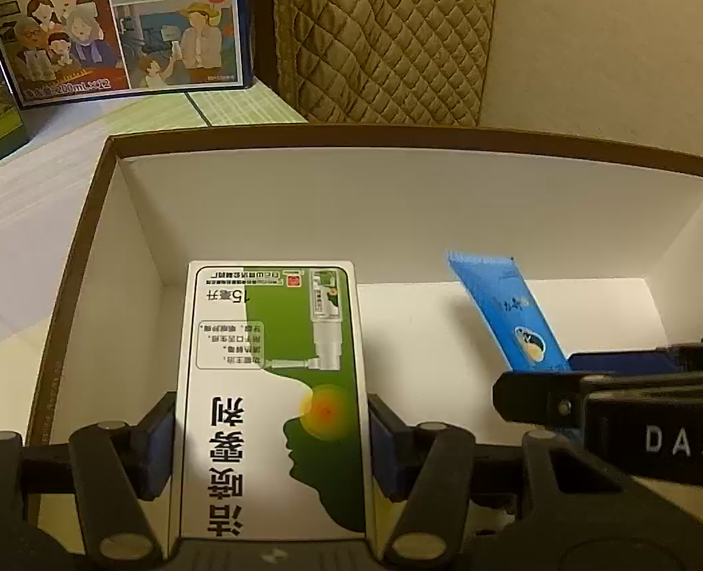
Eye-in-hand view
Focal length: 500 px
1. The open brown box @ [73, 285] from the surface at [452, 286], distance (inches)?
about 8.7 inches
